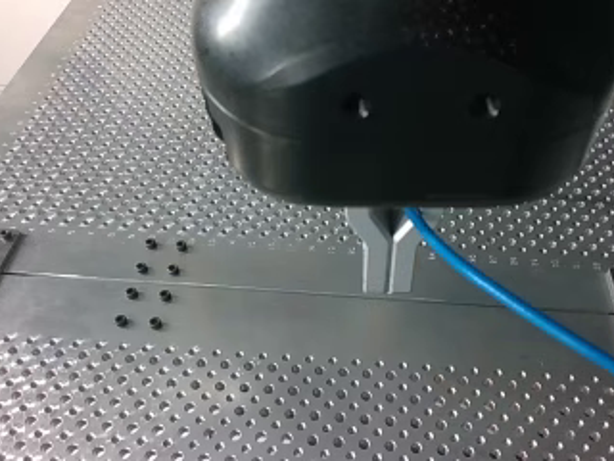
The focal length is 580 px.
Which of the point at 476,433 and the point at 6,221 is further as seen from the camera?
the point at 6,221

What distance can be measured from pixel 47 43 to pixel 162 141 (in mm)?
285

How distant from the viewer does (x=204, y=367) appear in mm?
493

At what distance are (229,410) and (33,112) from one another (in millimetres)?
475

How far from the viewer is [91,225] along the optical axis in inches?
23.88

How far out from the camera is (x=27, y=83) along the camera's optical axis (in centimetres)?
77.5

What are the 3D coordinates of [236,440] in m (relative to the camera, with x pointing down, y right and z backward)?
(0.162, -0.054, -0.449)

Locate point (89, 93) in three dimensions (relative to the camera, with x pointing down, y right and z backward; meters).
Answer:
(-0.172, -0.272, -0.761)

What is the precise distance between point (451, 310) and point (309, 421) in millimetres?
166

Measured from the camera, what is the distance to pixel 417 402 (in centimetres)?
46.7

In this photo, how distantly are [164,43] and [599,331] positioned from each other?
0.668 m

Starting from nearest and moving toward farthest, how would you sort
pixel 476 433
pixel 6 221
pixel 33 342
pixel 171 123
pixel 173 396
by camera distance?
pixel 476 433 < pixel 173 396 < pixel 33 342 < pixel 6 221 < pixel 171 123

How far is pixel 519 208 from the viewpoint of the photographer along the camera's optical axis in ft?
1.997

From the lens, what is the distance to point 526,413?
45.5 centimetres

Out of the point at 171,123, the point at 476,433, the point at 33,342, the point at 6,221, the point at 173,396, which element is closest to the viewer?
the point at 476,433

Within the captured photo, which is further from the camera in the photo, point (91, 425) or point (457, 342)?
point (457, 342)

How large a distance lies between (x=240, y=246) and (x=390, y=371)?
0.196 meters

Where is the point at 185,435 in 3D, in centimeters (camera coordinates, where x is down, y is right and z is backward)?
(16.0, -9.5, -45.9)

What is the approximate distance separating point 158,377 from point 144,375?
0.012 meters

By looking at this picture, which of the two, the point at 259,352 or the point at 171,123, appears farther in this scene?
the point at 171,123

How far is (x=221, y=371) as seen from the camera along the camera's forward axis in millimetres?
489

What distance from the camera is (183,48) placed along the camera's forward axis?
82.9 cm

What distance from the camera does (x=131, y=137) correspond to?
701mm
